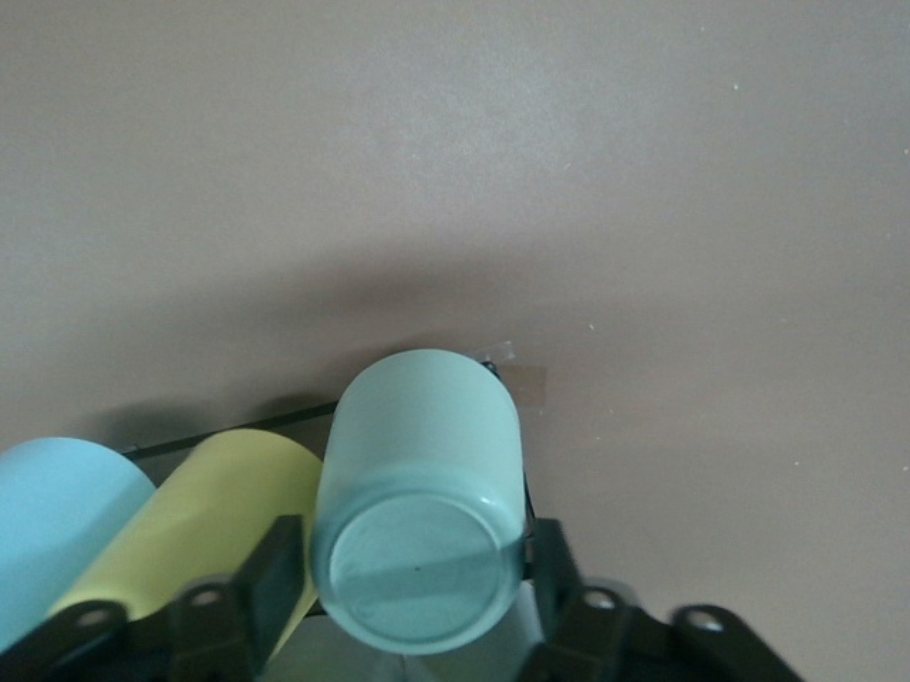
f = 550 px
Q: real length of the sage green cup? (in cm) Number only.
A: 10.0
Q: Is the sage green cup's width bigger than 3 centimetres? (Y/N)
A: Y.
